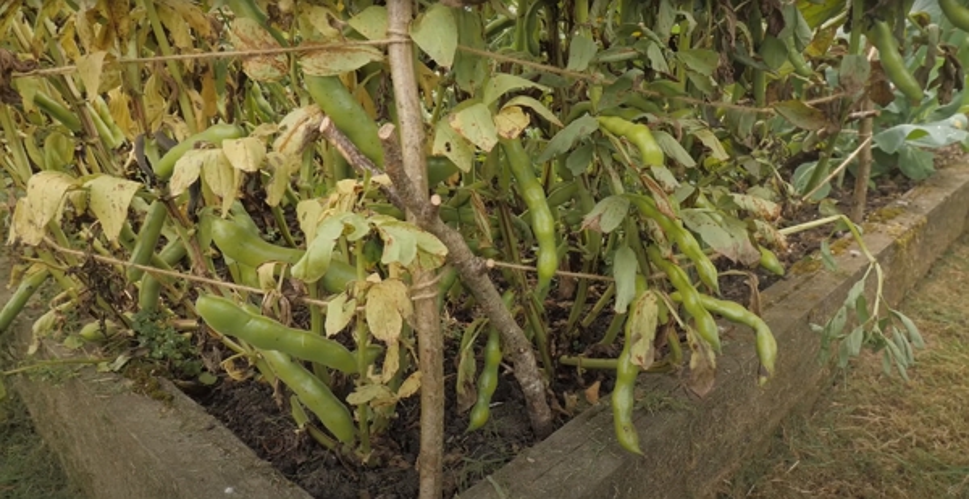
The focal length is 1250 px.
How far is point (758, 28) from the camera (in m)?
1.282
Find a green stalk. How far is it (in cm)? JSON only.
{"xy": [362, 349], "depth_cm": 122.3}
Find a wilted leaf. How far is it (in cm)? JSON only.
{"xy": [339, 58], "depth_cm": 105.3}
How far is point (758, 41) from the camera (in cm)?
128.9
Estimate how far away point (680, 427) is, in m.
1.403
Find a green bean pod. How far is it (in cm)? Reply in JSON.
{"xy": [627, 388], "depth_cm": 127.7}
